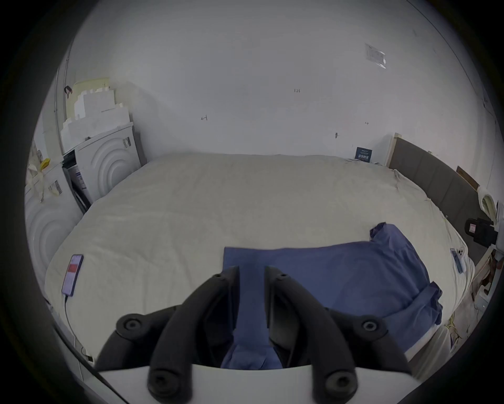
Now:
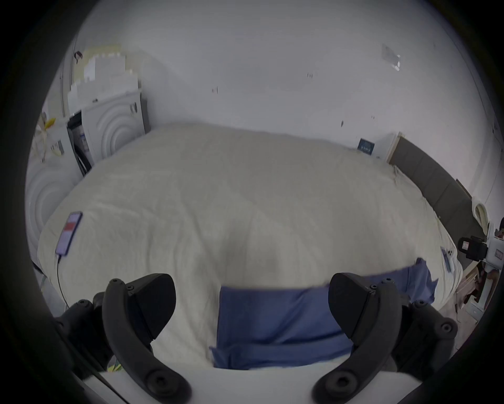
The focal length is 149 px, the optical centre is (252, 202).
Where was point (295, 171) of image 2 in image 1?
[288, 198]
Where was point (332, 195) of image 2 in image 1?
[330, 221]
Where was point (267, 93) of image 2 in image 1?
[255, 115]
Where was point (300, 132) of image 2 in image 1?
[294, 150]
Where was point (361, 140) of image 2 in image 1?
[358, 148]
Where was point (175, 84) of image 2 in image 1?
[165, 115]
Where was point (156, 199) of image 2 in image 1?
[150, 244]
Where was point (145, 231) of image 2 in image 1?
[141, 278]
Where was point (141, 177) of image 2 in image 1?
[135, 219]
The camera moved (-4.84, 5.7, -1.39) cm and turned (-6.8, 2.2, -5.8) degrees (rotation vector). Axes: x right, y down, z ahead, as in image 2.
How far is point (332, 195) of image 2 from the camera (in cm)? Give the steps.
Same point in image 1: (330, 221)
Lens distortion: too large to triangulate
Depth ≈ 47.2 cm
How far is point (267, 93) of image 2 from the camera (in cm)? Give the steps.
Same point in image 1: (255, 115)
Lens distortion: too large to triangulate
Depth ≈ 85.5 cm
